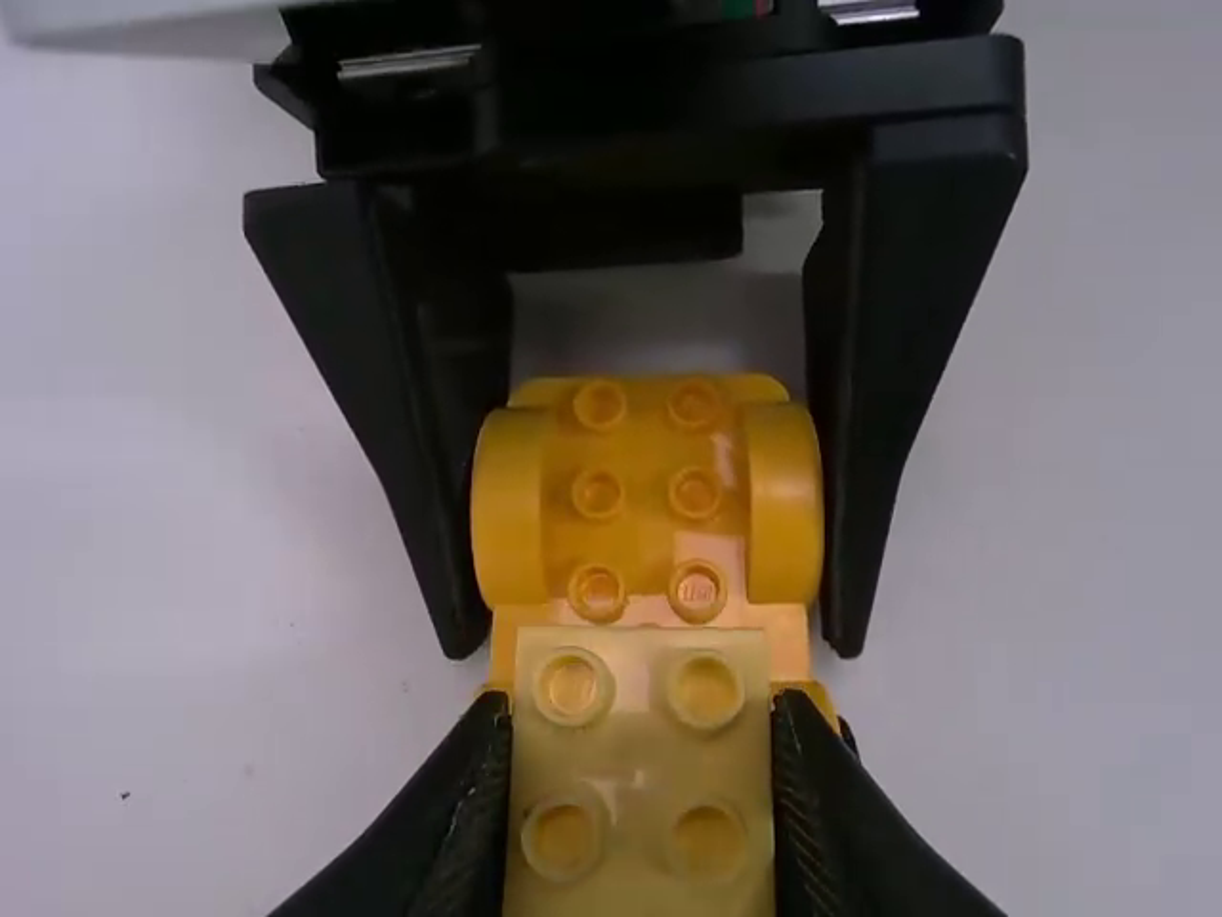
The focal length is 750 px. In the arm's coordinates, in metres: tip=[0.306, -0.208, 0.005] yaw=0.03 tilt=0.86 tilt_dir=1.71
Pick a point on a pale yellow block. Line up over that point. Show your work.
Pale yellow block: at (644, 755)
Going straight down, the gripper lands at: (631, 736)
Error right in the image ≈ 0.002 m
Error up in the image ≈ -0.003 m
Image right, in the arm's axes = (cos(yaw), sin(yaw)) = (cos(0.03), sin(0.03)) = (1.000, 0.030)
Image up, in the arm's axes = (-sin(yaw), cos(yaw)) = (-0.030, 1.000)
Move = error right × image right + error up × image up = 0.002 × (1.000, 0.030) + (-0.003) × (-0.030, 1.000) = (0.002, -0.003) m
Goal = tip + move = (0.306, -0.208) + (0.002, -0.003) = (0.308, -0.211) m
Length of the move = √(0.002² + (-0.003)²) = 0.004 m
Lined up before moving (within 0.02 m)? 0.004 < 0.02, so yes
